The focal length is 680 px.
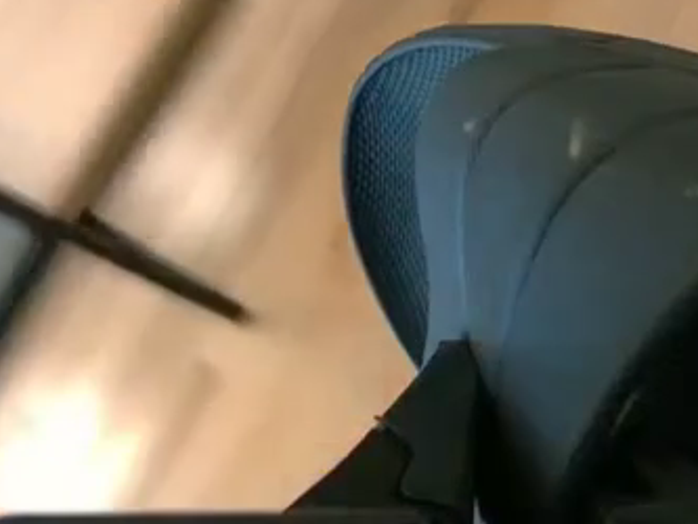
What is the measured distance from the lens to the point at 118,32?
0.370 meters

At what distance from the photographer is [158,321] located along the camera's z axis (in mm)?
473

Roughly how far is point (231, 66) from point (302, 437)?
0.984 ft

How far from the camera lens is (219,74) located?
1.779ft

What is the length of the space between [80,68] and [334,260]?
0.175m

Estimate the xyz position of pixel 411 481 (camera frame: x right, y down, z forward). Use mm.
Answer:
(6, 20, 63)

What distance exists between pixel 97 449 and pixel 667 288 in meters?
0.450

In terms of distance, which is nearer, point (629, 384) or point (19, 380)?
point (629, 384)

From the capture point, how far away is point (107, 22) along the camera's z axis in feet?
1.234

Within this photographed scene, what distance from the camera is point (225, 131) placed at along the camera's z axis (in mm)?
514

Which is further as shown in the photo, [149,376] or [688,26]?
[149,376]

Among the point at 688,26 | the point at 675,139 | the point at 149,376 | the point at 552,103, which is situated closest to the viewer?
the point at 675,139

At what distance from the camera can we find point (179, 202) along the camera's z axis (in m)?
0.507

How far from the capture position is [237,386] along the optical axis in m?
0.421

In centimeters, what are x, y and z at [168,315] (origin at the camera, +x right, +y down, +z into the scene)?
(-11.9, 3.6, 47.1)

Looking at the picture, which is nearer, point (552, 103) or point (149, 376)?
point (552, 103)

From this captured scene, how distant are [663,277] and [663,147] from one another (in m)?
0.024

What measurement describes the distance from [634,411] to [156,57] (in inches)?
13.61

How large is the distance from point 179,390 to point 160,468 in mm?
47

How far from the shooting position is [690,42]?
1.186 feet

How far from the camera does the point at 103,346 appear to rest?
487 mm

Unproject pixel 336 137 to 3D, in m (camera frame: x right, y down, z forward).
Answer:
(-0.007, -0.084, 0.462)

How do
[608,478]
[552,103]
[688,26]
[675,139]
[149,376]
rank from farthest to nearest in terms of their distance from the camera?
[149,376] → [688,26] → [552,103] → [675,139] → [608,478]
